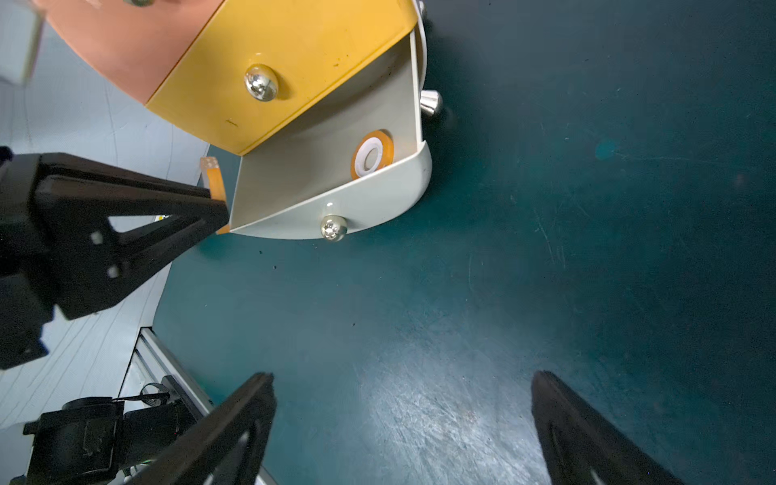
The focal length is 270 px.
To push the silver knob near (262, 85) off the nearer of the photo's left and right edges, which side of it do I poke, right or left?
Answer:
Right
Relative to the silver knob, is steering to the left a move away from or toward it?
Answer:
Toward
